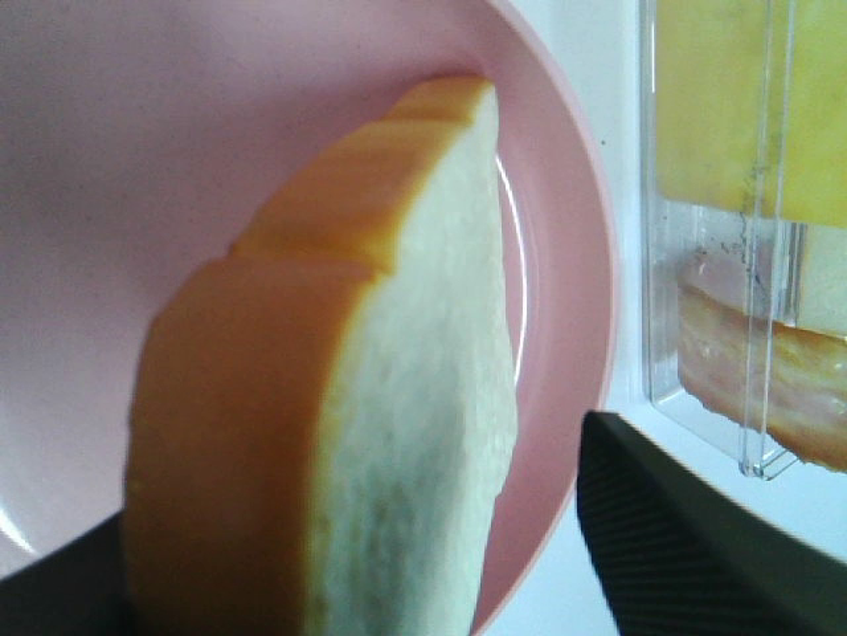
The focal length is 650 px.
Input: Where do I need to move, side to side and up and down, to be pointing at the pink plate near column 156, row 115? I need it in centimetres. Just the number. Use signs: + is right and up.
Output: [-5.3, +5.8]
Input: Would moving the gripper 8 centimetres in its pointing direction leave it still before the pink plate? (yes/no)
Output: No
